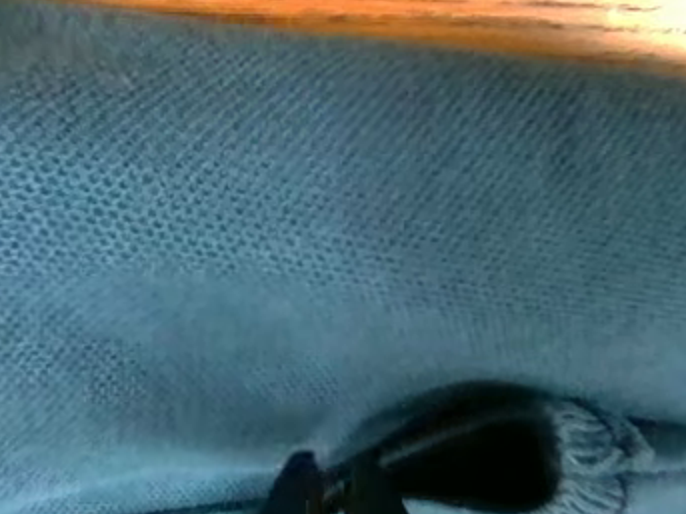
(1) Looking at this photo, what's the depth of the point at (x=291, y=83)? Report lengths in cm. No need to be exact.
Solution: Approximately 7cm
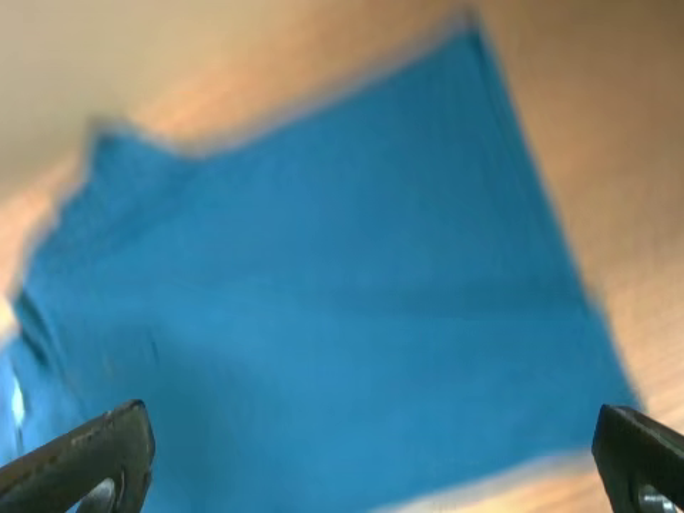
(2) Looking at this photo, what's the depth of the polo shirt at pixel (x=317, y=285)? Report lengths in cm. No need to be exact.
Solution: Approximately 54cm
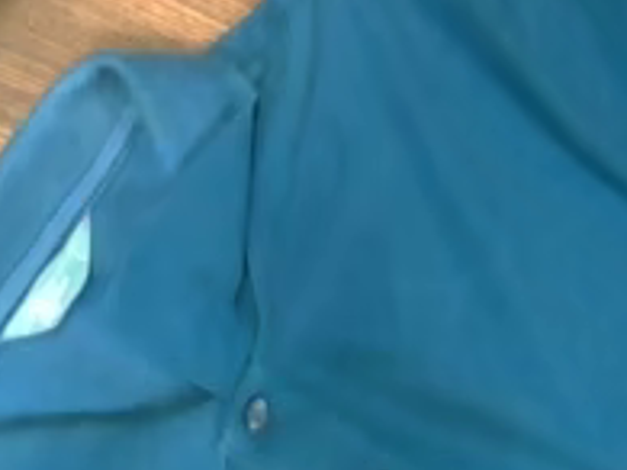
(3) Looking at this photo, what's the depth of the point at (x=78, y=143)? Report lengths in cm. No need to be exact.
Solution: Approximately 35cm
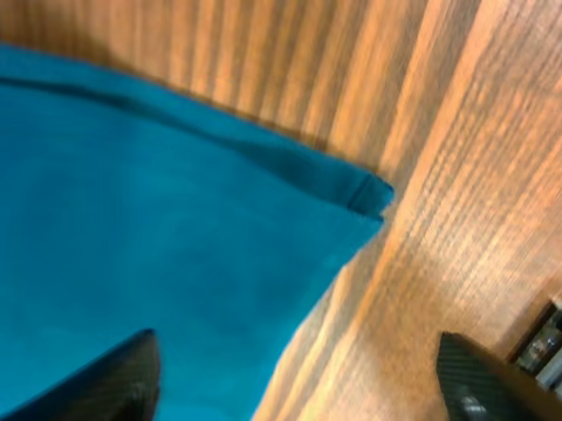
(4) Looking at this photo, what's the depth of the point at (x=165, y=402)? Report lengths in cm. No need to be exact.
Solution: Approximately 21cm
